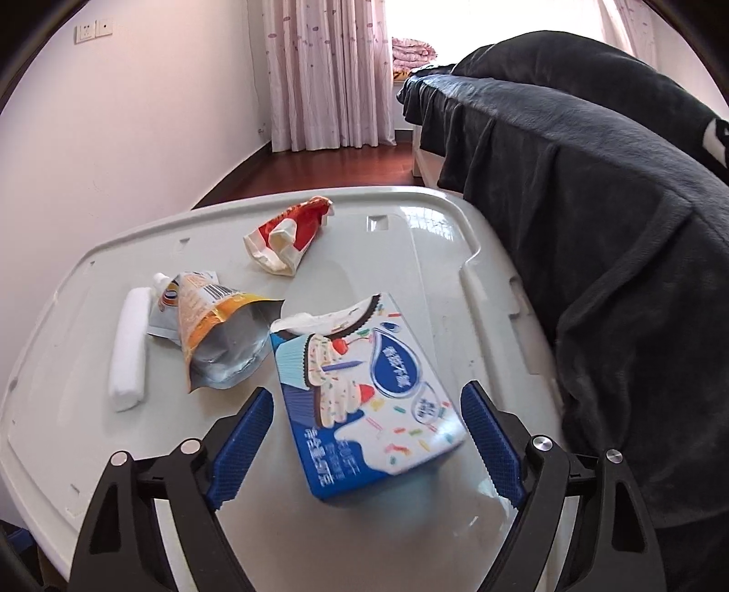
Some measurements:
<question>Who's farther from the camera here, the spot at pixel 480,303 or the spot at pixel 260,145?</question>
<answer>The spot at pixel 260,145</answer>
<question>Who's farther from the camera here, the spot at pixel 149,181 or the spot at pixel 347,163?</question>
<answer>The spot at pixel 347,163</answer>
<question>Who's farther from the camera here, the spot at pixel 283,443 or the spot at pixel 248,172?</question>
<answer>The spot at pixel 248,172</answer>
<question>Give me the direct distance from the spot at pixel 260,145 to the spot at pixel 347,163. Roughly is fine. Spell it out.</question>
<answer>Sixty-five centimetres</answer>
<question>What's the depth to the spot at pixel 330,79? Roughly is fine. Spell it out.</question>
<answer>One hundred twenty centimetres</answer>
